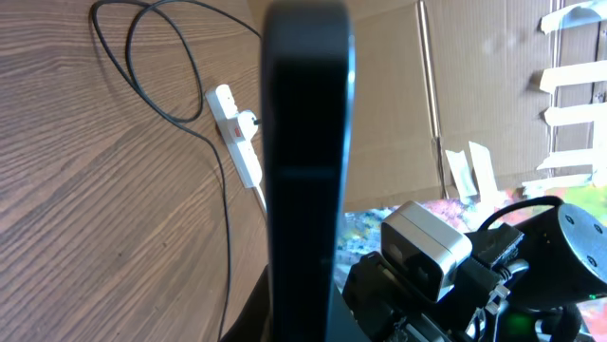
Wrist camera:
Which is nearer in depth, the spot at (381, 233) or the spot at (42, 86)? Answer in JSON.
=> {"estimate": "spot at (381, 233)"}
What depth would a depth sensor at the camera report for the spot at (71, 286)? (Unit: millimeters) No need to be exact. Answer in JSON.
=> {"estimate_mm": 276}
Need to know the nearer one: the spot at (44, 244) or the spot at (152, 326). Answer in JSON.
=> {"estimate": "spot at (44, 244)"}
